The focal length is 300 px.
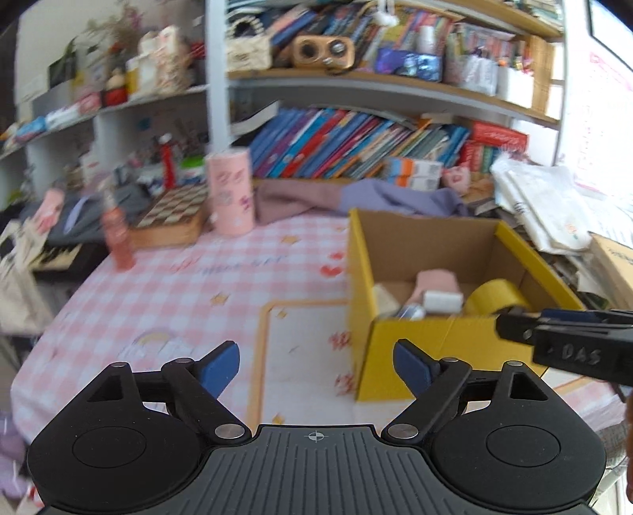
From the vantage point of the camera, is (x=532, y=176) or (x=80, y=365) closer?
(x=80, y=365)

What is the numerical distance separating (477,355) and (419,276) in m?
0.204

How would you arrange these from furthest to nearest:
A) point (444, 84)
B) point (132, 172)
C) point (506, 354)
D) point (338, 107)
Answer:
1. point (132, 172)
2. point (338, 107)
3. point (444, 84)
4. point (506, 354)

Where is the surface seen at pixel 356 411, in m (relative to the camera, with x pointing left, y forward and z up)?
(-0.038, 0.267, -0.135)

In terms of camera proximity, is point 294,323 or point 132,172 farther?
point 132,172

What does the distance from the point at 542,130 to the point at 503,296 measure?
78.4 cm

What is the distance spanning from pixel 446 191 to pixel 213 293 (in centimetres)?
59.8

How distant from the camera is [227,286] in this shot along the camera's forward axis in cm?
43.0

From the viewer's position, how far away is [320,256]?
506mm

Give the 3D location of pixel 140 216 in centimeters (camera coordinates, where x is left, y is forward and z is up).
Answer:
(38.0, 54.4, 12.2)

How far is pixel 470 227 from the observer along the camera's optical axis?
389 millimetres

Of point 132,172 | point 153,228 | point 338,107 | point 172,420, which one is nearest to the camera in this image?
point 172,420

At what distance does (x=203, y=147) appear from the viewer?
80.8 centimetres

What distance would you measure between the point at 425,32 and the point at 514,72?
0.246 m

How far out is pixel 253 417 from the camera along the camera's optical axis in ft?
0.842

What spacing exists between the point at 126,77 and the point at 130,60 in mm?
54

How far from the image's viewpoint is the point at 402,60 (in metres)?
0.538

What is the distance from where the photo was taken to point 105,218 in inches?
15.73

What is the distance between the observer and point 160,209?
57.0cm

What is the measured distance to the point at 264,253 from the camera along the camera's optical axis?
20.17 inches

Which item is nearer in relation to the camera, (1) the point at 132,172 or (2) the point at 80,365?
(2) the point at 80,365

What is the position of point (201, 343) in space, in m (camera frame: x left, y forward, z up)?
(0.141, 0.332, -0.085)

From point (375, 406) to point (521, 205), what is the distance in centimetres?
52.2
